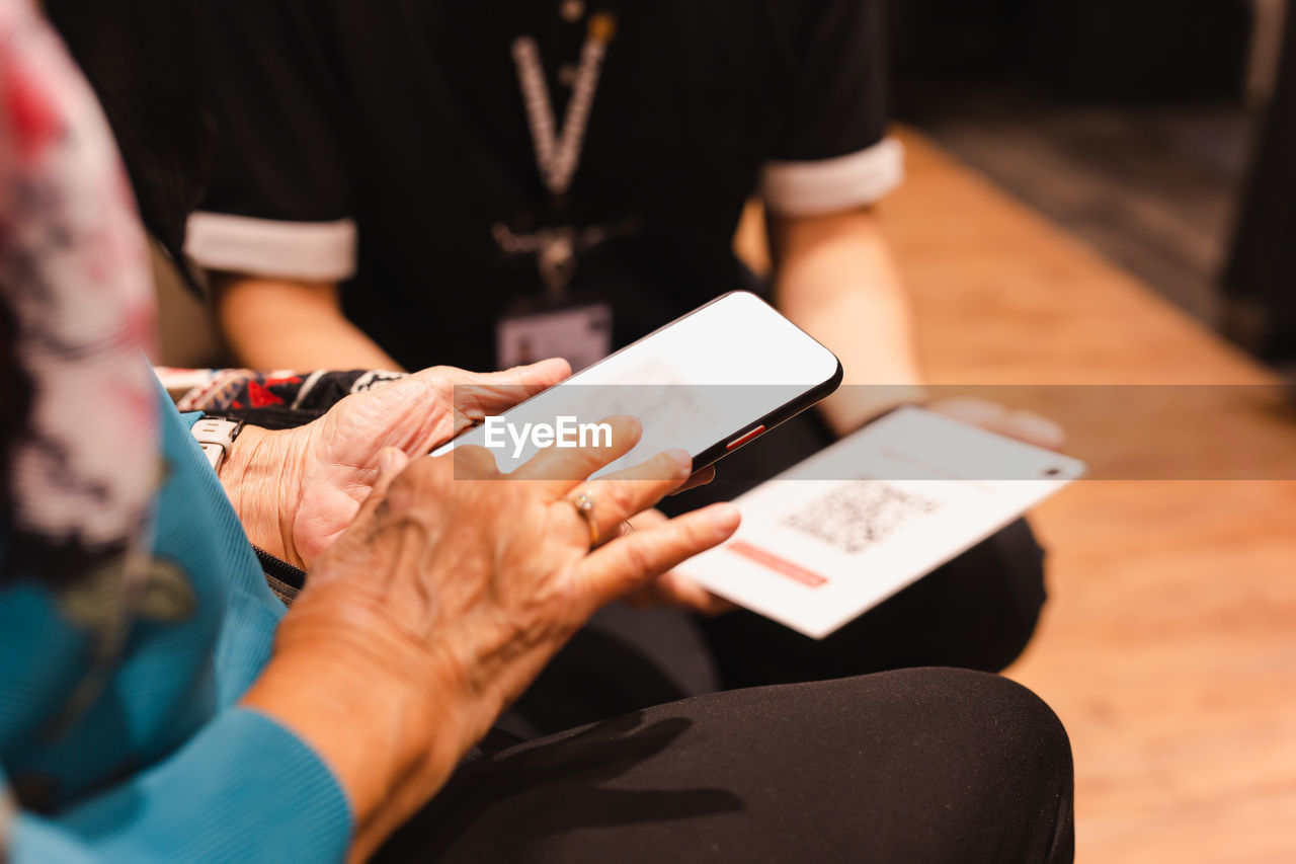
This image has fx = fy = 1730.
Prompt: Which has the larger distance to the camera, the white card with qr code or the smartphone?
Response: The white card with qr code.

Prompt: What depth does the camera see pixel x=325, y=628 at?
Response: About 53.4 cm.

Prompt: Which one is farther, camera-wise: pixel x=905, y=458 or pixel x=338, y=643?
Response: Pixel x=905, y=458.

